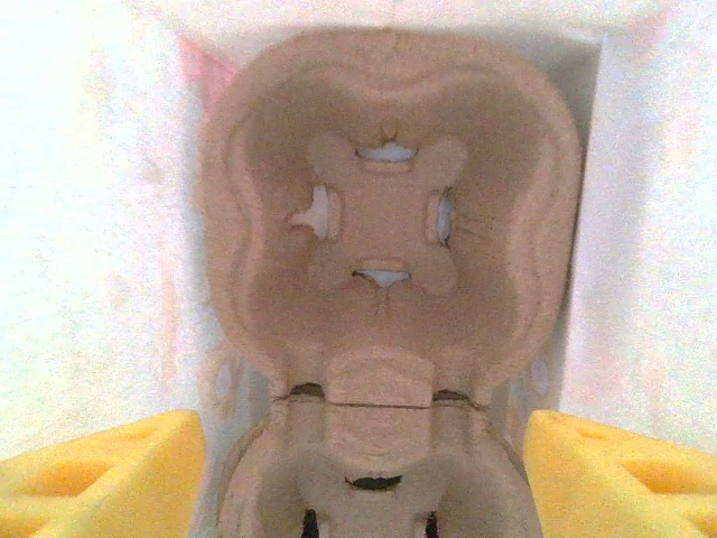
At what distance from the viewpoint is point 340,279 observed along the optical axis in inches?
6.47

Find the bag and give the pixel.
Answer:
[91,224]

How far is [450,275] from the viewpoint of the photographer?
0.533 feet

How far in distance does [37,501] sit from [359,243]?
0.120 meters

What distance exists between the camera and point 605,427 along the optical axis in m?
0.080

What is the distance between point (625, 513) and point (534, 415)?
0.029 metres

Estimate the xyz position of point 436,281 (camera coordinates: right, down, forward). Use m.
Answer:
(0.027, 0.006, 0.164)

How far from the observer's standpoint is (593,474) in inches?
2.66

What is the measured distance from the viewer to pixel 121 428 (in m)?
0.080

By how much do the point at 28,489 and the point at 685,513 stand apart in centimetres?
9.2

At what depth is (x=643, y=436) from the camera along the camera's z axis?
77 millimetres

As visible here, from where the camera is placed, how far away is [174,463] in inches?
3.16

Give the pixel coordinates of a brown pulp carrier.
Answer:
[392, 258]

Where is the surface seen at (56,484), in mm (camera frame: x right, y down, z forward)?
(-50, 35, 70)

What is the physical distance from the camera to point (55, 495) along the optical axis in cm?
6.7
